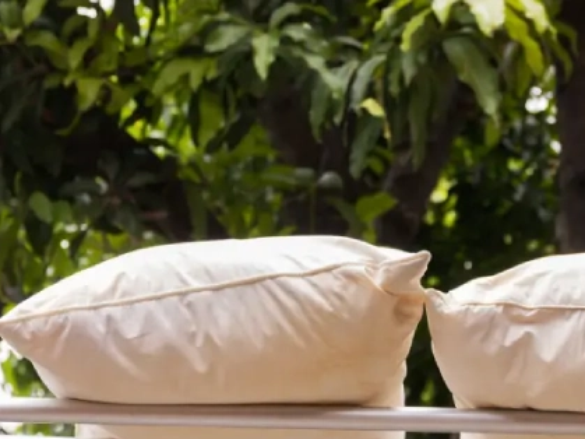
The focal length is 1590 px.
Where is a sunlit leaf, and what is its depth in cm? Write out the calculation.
Pixel: (475, 72)
Edges: (453, 38), (497, 112)
Apparent size = sqrt((497 - 453)^2 + (112 - 38)^2) = 86 px
Physical size: about 14.7 cm
Distance = focal length * physical size / apparent size = 1590 * 14.7 / 86 = 271.8 cm
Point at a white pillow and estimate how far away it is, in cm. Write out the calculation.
Pixel: (228, 329)
Edges: (2, 337), (416, 320)
Apparent size = sqrt((416 - 2)^2 + (337 - 320)^2) = 414 px
Physical size: about 57.3 cm
Distance = focal length * physical size / apparent size = 1590 * 57.3 / 414 = 220.1 cm
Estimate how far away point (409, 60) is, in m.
2.709
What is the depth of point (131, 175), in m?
3.072
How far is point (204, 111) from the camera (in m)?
2.959
